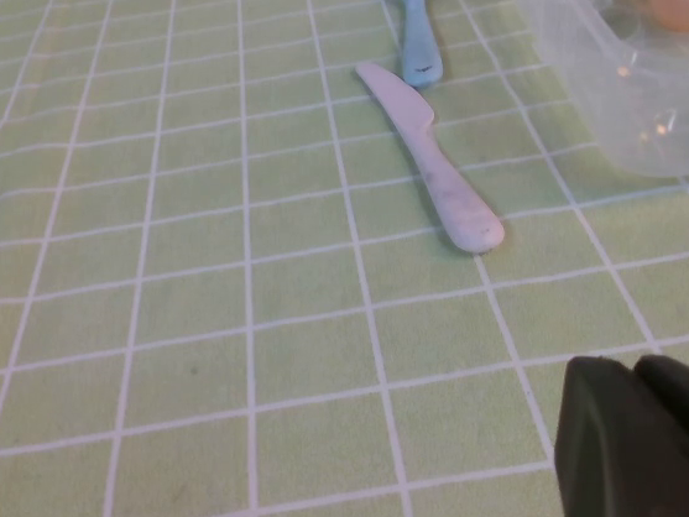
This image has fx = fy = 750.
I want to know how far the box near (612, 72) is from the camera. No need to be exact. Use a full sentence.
From the viewpoint of this photo, the box near (612, 72) is 29 cm away.
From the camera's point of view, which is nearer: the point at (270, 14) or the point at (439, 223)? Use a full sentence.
Of the point at (439, 223) and the point at (270, 14), the one nearer the lens is the point at (439, 223).
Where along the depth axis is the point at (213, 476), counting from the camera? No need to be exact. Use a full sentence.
From the lens, the point at (213, 476) is about 25 cm away.
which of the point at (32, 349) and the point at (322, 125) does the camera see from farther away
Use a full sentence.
Between the point at (322, 125) and the point at (32, 349), the one that lies farther from the camera is the point at (322, 125).
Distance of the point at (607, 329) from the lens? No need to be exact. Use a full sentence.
The point at (607, 329) appears at a camera distance of 27 cm.
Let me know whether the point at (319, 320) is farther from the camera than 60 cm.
Nope.
